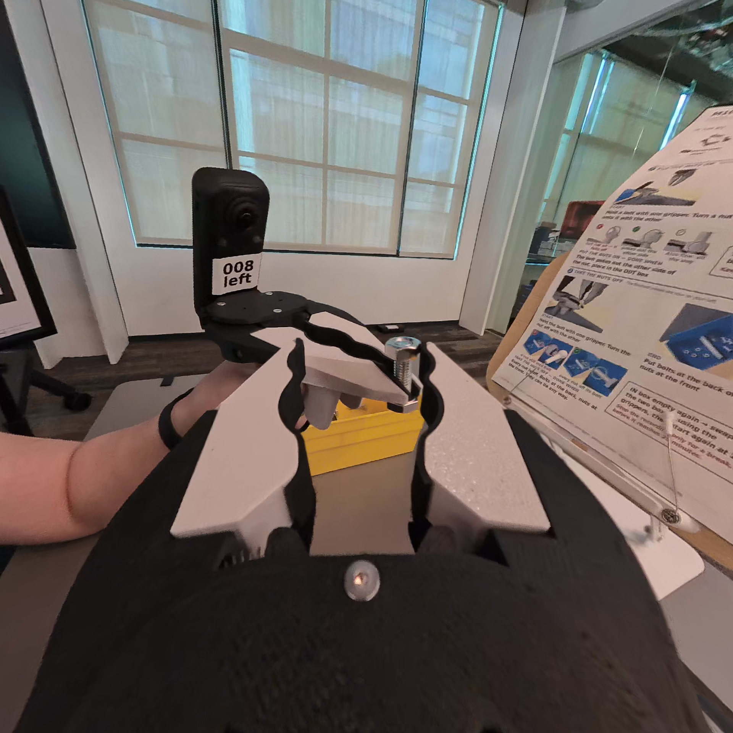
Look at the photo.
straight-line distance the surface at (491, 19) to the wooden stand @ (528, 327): 148 inches
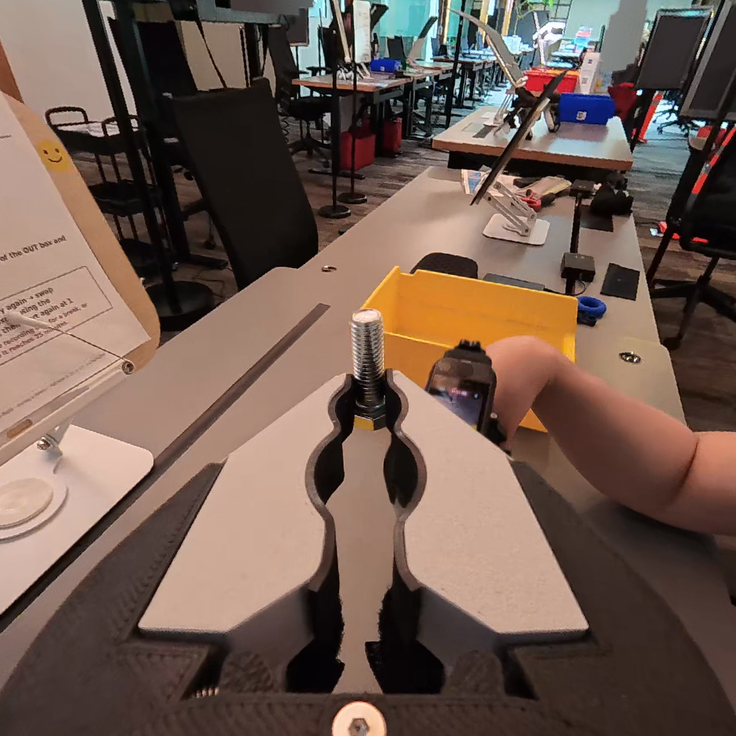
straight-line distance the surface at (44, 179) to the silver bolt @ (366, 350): 16 inches
